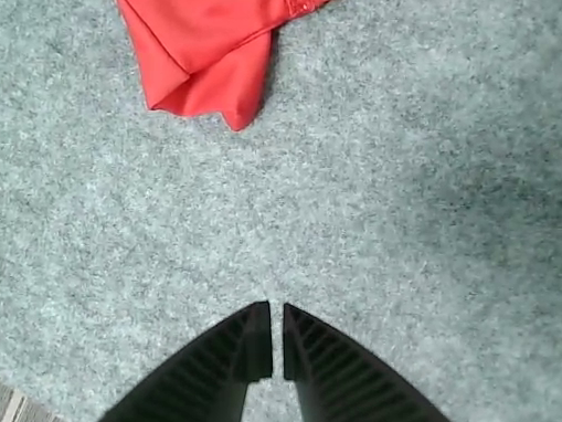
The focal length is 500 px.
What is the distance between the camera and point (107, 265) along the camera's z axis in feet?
0.758

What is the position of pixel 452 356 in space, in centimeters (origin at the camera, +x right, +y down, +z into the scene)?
(7.0, 6.0, 20.1)

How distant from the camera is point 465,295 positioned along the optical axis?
19.7 centimetres

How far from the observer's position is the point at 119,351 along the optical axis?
0.235 meters

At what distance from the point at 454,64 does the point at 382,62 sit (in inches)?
1.06

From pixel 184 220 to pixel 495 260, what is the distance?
13.0 centimetres

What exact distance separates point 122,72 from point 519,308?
191mm

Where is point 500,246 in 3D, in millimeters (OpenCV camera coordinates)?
(86, 14, 192)

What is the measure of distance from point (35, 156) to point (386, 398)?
20.2cm

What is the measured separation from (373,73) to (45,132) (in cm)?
14.6

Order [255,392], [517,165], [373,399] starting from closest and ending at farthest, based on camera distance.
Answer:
1. [373,399]
2. [517,165]
3. [255,392]

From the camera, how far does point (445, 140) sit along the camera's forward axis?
193mm

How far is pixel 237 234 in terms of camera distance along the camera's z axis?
0.216 metres

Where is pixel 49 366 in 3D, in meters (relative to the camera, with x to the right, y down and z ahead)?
(-0.112, 0.075, 0.243)

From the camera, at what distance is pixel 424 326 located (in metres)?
0.202

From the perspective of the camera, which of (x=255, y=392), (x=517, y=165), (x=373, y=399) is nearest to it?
(x=373, y=399)

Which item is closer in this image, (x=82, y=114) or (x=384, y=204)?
(x=384, y=204)

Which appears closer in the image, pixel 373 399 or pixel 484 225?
pixel 373 399

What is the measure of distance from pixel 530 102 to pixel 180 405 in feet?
0.539

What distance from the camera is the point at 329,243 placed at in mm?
207

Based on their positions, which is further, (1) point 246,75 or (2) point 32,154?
(2) point 32,154

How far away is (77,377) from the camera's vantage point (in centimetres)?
24.1

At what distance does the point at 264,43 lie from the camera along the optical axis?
0.195 m
